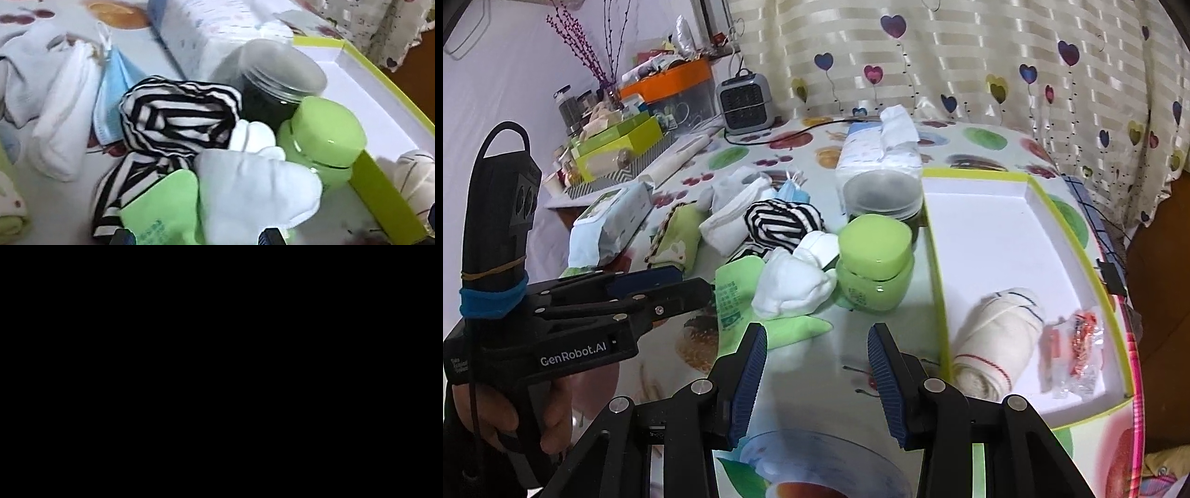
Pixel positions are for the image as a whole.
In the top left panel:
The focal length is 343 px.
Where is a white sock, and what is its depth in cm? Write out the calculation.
Location: (252, 200)
Edges: (199, 204), (321, 188)
Apparent size = sqrt((321 - 199)**2 + (204 - 188)**2) = 123 px
Real size ~ 6.7 cm
Distance from the camera = focal length * real size / apparent size = 343 * 6.7 / 123 = 18.7 cm
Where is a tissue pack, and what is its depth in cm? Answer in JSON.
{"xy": [213, 22], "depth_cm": 25.2}
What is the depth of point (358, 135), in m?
0.203
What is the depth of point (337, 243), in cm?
21.6
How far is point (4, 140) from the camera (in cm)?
20.1
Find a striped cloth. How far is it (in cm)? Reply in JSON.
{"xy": [180, 122], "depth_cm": 19.5}
